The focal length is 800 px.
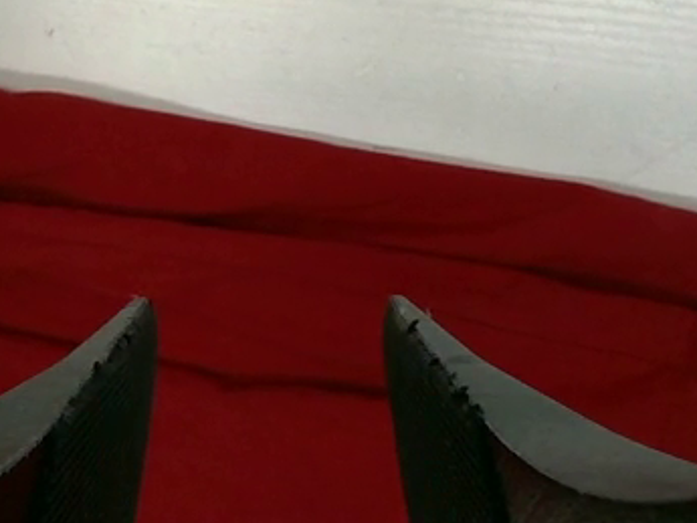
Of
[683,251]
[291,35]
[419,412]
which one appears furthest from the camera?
[291,35]

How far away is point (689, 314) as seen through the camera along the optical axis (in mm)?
283

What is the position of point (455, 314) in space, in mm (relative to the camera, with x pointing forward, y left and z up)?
(305, -39, -19)

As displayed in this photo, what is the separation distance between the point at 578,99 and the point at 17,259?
243 mm

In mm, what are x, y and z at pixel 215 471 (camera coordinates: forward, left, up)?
(358, 60, -93)

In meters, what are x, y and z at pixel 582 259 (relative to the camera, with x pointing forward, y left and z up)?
(0.291, -0.082, 0.001)

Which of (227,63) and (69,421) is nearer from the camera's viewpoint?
(69,421)

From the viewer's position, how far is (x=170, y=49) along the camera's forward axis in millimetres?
323

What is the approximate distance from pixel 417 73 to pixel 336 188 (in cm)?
5.4

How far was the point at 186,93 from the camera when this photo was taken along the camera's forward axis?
32.7 centimetres

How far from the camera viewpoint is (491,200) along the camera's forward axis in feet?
0.98

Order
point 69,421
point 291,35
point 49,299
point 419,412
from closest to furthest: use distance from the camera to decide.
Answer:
point 69,421 < point 419,412 < point 291,35 < point 49,299

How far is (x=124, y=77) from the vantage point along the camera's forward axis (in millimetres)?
332

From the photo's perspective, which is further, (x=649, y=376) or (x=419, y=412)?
(x=649, y=376)

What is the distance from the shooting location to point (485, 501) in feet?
0.26

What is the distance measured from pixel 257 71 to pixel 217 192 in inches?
2.04

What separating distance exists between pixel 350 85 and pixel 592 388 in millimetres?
143

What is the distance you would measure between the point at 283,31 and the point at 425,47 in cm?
5.7

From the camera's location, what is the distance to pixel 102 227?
0.33 m

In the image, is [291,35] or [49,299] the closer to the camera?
[291,35]

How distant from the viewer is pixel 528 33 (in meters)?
0.29

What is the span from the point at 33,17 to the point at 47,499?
0.31 m

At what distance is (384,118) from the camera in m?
0.31
